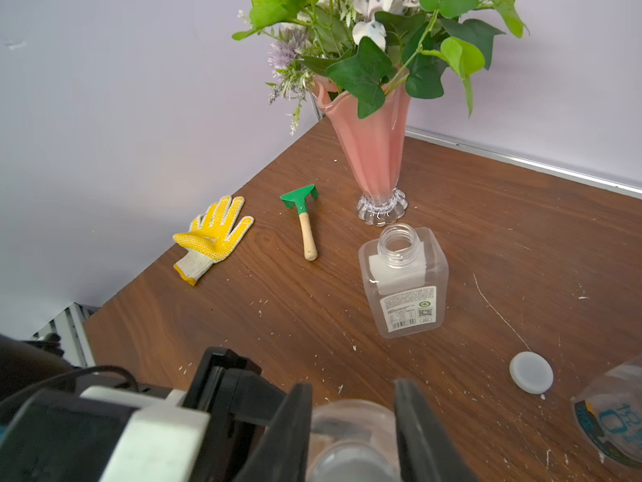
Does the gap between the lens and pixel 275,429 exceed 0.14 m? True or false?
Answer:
False
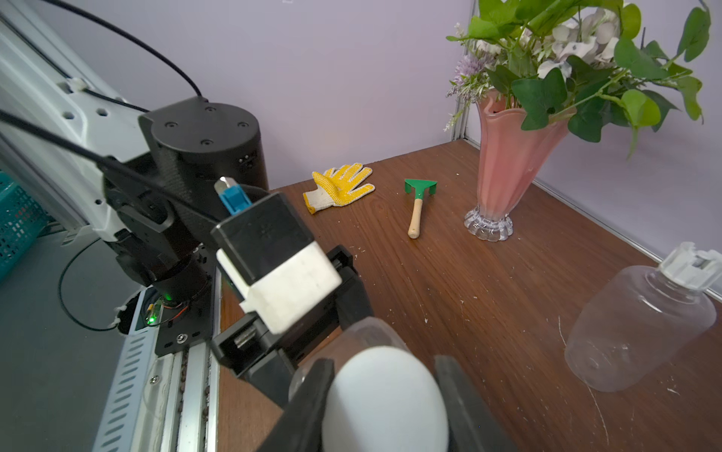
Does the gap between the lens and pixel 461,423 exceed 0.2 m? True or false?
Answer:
False
